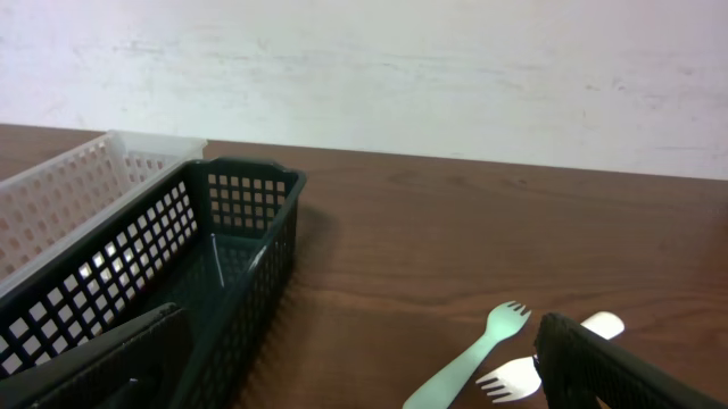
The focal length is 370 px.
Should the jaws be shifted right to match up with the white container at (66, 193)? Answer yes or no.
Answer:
no
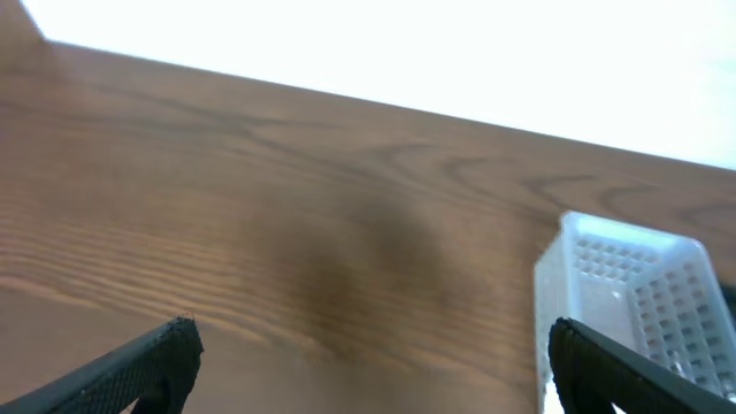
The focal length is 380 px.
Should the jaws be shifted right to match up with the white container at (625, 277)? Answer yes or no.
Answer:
yes
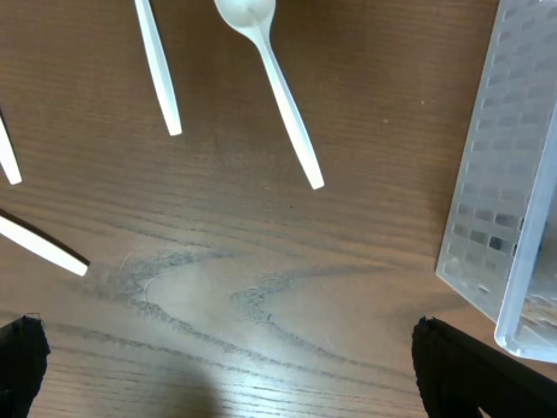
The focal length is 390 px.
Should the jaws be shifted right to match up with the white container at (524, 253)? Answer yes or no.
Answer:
yes
